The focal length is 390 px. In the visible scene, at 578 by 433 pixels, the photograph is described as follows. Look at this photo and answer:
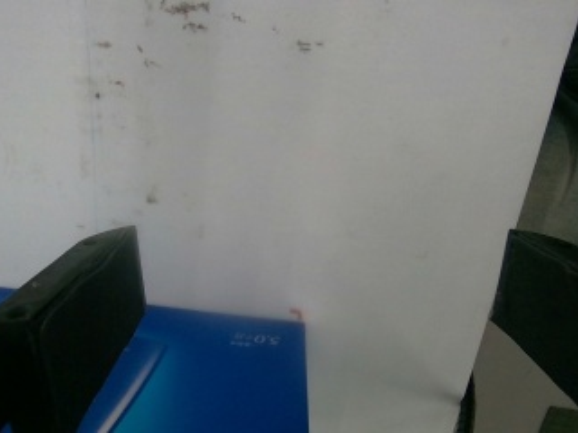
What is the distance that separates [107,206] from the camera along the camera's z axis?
0.902ft

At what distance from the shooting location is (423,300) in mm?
296

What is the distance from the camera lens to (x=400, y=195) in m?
0.272

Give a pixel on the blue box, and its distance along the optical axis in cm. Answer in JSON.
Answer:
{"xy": [194, 379], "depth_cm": 23.0}

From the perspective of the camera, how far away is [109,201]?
0.274 m

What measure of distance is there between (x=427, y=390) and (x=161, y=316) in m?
0.221

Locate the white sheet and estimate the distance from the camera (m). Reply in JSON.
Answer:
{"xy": [302, 163], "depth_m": 0.265}

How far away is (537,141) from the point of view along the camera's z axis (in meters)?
0.261

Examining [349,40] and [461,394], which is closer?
[349,40]

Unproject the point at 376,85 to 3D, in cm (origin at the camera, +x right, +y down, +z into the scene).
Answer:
(5.5, -8.3, 25.0)

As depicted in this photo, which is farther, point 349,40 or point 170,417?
point 349,40

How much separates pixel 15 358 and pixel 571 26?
1.022 feet

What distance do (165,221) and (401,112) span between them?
0.582 ft

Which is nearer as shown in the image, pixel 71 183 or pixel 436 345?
pixel 71 183

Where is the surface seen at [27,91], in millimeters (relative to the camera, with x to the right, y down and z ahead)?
(-172, -83, 251)

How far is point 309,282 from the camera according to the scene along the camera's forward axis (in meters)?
0.292

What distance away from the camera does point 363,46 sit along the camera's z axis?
243mm

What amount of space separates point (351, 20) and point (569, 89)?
284 millimetres

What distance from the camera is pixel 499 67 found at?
0.247 meters
